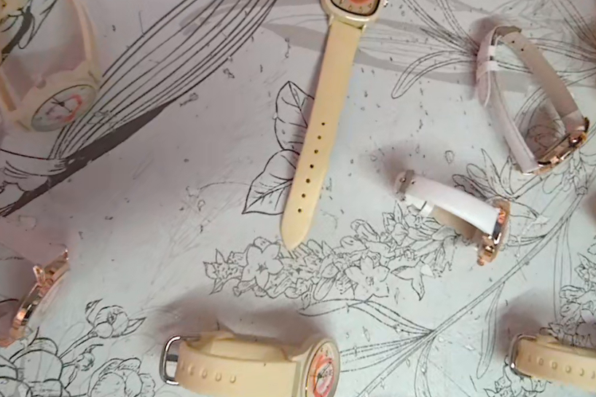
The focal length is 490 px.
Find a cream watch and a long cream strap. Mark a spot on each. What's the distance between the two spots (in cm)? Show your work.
Cream watch: at (541, 358), depth: about 23.0 cm
Long cream strap: at (333, 85), depth: about 24.9 cm
Difference across the image: about 15.7 cm
Depth difference = 24.9 - 23.0 = 1.9 cm
Distance = sqrt(difference across the image^2 + depth difference^2) = sqrt(15.7^2 + 1.9^2) = 15.8 cm
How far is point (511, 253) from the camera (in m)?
0.27
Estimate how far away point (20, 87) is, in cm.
22.4
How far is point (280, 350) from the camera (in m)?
0.23
